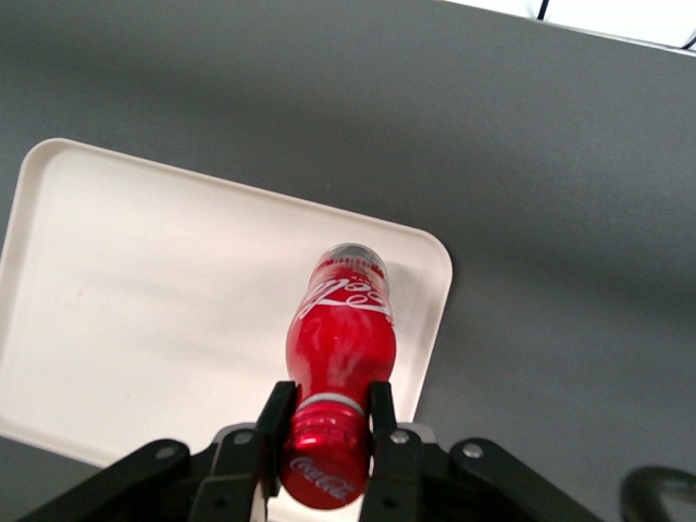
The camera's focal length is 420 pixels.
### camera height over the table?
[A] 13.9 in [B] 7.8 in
[A]

